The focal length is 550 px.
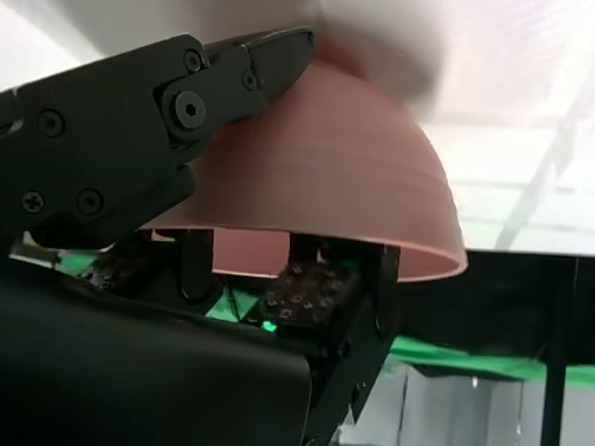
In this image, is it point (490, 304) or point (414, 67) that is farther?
point (490, 304)

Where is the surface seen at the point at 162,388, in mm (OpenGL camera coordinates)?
(-17, -21, -71)

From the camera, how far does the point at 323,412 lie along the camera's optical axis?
0.10m

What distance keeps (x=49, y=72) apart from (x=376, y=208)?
0.531 ft

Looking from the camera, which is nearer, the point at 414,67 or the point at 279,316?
the point at 279,316

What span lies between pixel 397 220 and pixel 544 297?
0.75 metres

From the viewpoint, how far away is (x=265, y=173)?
0.12m

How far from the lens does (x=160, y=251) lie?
12.4 cm

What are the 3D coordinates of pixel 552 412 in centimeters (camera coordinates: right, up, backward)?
(35.7, -26.5, -75.2)

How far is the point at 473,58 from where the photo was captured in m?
0.17

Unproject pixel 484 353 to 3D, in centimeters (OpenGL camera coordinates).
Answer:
(27.9, -19.5, -80.6)

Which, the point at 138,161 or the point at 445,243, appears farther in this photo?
the point at 445,243

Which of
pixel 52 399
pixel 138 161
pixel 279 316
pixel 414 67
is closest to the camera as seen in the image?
pixel 52 399

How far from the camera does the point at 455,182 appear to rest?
30.8 cm

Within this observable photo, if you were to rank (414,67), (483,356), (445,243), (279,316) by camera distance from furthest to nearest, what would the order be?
(483,356)
(414,67)
(445,243)
(279,316)

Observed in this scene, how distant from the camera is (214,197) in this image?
122 mm

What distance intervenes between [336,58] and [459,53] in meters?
0.04

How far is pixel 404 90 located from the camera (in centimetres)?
20.0

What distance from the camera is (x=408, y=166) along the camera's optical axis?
136 millimetres

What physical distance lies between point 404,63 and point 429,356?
0.75 metres

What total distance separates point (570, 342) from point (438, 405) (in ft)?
4.42

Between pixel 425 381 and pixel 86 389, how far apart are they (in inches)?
87.05

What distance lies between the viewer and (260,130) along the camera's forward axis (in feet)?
0.42
